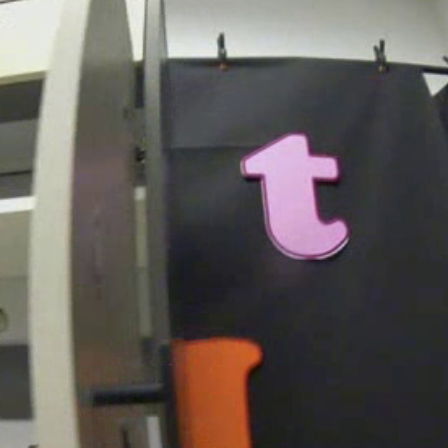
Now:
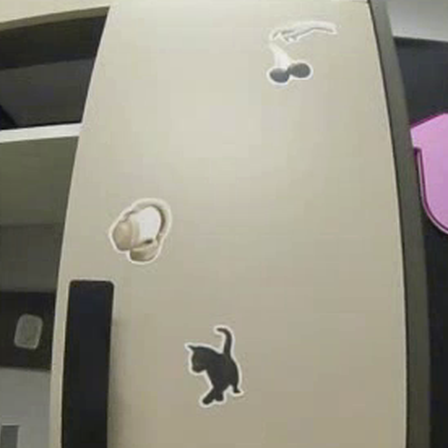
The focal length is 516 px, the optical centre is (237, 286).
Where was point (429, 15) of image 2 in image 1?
[295, 28]
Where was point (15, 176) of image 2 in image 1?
out of view
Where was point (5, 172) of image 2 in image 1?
out of view
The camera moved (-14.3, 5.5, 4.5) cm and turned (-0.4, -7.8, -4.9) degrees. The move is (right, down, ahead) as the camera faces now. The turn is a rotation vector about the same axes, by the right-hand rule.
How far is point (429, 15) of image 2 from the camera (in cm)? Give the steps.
Match in image 1: (295, 28)
Lens distortion: too large to triangulate
Depth by eye ≈ 155.5 cm
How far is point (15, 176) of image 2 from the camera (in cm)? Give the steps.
Match in image 1: out of view, so can't triangulate
Depth by eye ≈ 53.6 cm
